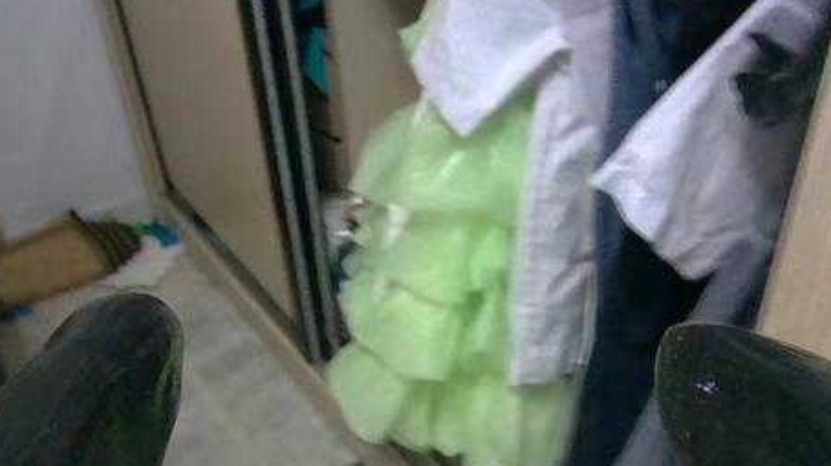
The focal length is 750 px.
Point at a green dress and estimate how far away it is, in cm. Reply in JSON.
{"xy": [451, 317], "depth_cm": 75.9}
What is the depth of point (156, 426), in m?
0.09
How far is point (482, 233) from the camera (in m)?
0.73
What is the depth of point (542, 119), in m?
0.67
